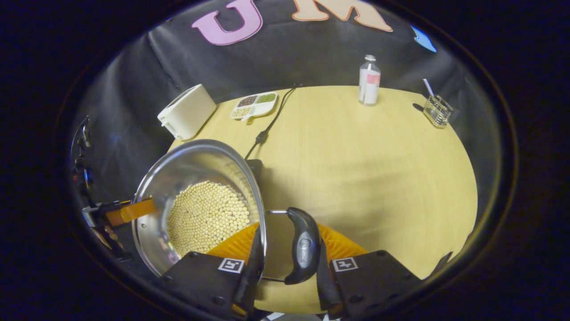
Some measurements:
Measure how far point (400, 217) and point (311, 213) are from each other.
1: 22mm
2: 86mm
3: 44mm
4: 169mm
4
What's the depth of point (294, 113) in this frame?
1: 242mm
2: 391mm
2
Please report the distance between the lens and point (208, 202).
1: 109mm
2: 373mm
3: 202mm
3
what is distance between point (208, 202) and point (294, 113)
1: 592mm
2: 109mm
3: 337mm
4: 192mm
3
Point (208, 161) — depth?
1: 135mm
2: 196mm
2
